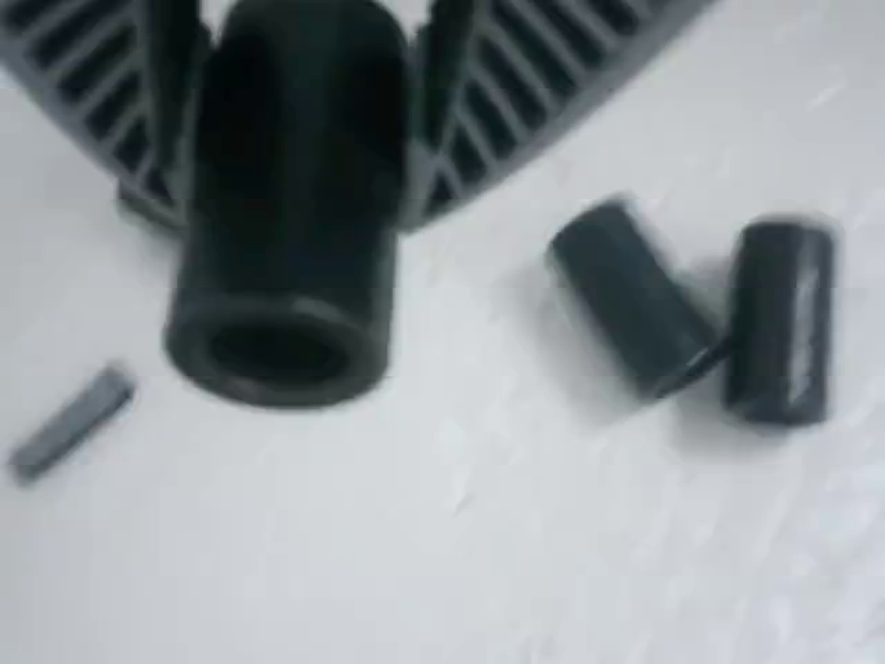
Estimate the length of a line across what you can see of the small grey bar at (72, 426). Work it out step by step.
Actual size: about 1.3 cm
Edge pixels: (58, 410), (84, 439)
Size in the image = sqrt((84 - 58)^2 + (439 - 410)^2) = 39 px
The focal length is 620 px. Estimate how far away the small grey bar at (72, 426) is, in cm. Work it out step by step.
Depth = focal length * actual size / size in the image = 620 * 1.3 / 39 = 20.7 cm
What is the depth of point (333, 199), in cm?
6.7
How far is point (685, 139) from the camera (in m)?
0.218
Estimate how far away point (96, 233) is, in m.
0.209
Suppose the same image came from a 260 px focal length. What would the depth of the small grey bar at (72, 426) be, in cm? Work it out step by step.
Depth = focal length * actual size / size in the image = 260 * 1.3 / 39 = 8.7 cm
